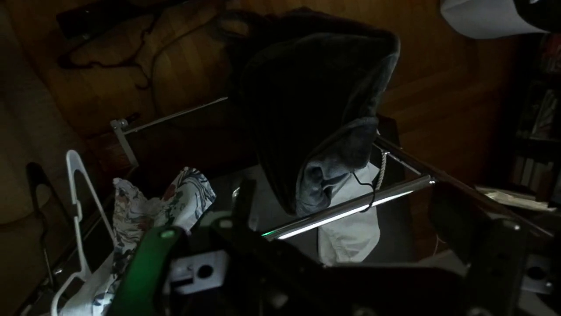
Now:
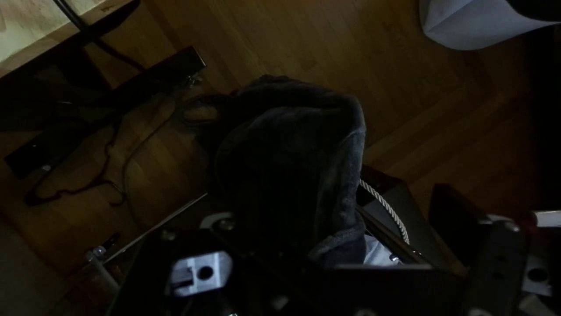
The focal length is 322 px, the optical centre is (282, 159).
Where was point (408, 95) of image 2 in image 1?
[411, 62]
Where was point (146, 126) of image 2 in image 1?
[183, 24]
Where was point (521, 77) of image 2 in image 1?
[503, 72]
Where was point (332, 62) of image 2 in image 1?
[358, 14]
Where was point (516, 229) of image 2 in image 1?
on the gripper
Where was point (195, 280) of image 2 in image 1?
on the gripper
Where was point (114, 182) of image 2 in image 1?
[143, 68]
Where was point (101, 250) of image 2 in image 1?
[123, 122]
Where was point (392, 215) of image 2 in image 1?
hidden
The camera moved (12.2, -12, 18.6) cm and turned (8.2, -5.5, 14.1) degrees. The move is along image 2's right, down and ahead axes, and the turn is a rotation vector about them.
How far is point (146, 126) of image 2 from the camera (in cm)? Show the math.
In image 1: (183, 24)
Lens distortion: small
With the camera's turn undone = (183, 24) rotated by (-8.2, 5.5, -14.1) degrees = (197, 100)
Disparity in x = 197 - 146 = 51 px
Pixels from centre = 197 - 282 = -85 px
Depth = (focal length * move right - pixels from centre * move ahead) / disparity = (322 * 12.2 - (-85) * 18.6) / 51 = (3928.4 - (-1581)) / 51 = 5509.4 / 51 = 108.0 cm
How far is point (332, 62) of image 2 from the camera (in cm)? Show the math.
In image 1: (358, 14)
Lens distortion: small
With the camera's turn undone = (358, 14) rotated by (-8.2, 5.5, -14.1) degrees = (355, 47)
Disparity in x = 355 - 332 = 23 px
Pixels from centre = 355 - 282 = 73 px
Depth = (focal length * move right - pixels from centre * move ahead) / disparity = (322 * 12.2 - 73 * 18.6) / 23 = (3928.4 - 1357.8) / 23 = 2570.6 / 23 = 111.8 cm
